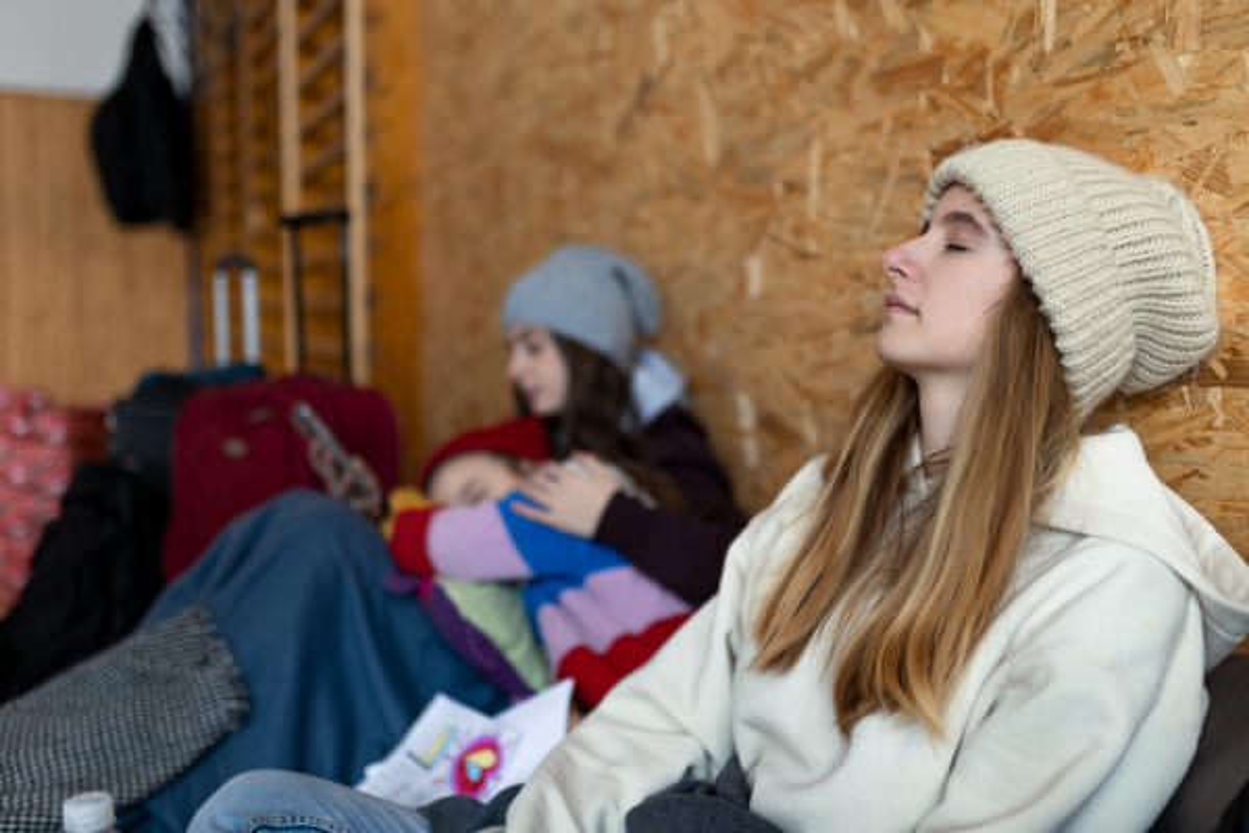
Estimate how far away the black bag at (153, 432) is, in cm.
206.1
